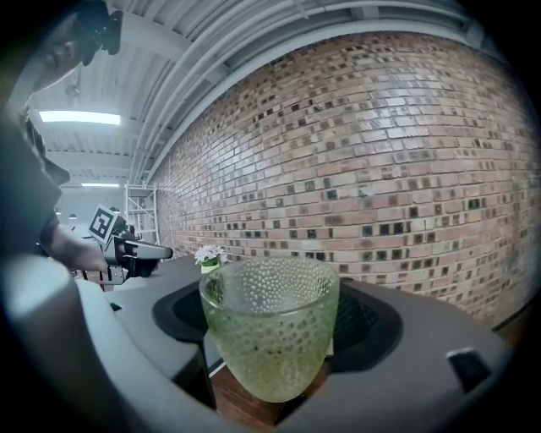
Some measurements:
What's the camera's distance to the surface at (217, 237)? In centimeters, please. 100.8 centimeters
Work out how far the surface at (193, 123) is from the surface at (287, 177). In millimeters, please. 1498 millimeters
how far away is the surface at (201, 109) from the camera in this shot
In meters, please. 1.135 meters
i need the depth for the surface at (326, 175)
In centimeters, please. 56.4 centimeters
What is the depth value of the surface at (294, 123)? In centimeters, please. 62.4 centimeters
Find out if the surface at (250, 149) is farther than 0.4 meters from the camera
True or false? true
